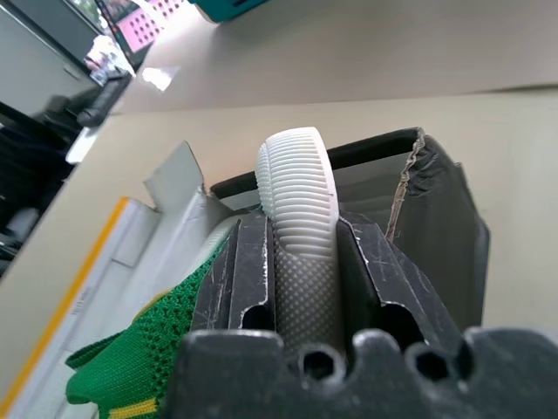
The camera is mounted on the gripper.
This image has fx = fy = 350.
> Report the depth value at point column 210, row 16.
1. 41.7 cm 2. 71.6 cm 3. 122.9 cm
1. 41.7 cm
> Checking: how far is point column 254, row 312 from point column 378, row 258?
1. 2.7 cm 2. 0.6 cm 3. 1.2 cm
1. 2.7 cm
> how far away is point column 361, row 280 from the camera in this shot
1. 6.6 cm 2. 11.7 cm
1. 6.6 cm
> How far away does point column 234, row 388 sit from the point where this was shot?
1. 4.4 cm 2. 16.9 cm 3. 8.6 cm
1. 4.4 cm
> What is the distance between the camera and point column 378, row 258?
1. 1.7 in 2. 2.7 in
2. 2.7 in
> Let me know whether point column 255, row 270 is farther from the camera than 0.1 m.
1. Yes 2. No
2. No
